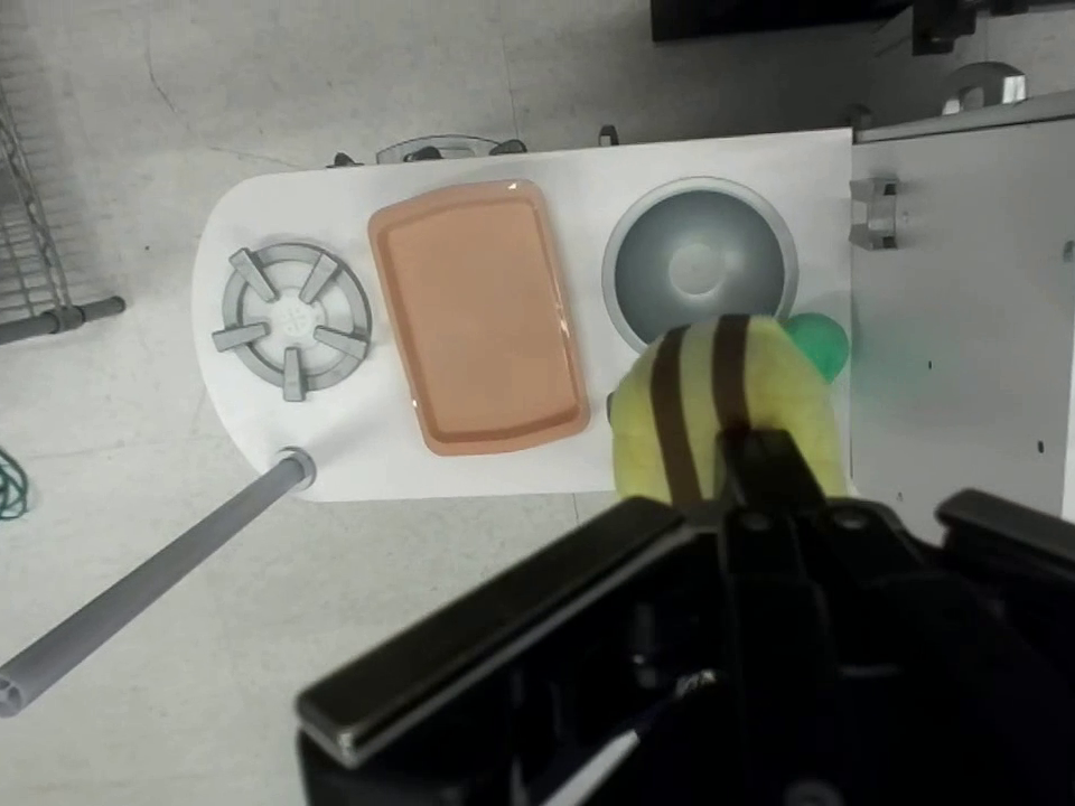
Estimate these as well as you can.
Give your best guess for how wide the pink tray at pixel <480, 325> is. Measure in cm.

roughly 15.0cm

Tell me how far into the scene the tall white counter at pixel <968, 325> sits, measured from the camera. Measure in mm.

roughly 419mm

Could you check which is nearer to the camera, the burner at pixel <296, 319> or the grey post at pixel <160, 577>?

the grey post

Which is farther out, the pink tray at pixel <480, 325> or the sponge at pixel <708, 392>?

the pink tray

